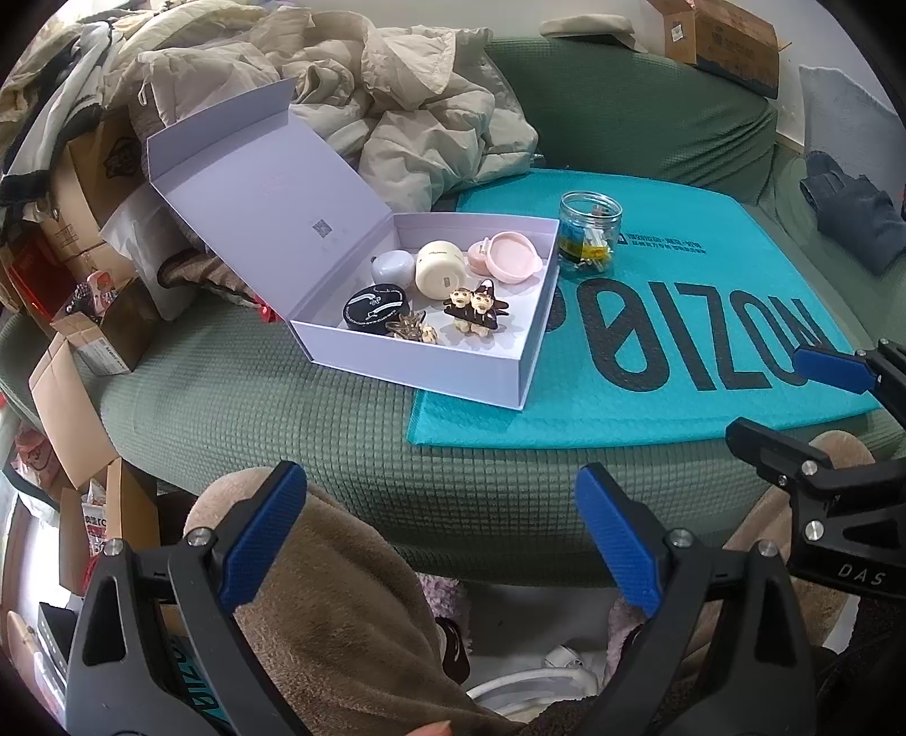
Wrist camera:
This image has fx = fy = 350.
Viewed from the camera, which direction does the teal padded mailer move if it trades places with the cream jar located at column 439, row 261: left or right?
left

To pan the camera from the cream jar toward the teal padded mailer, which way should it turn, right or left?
right

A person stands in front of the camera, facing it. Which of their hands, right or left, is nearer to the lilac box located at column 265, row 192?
right

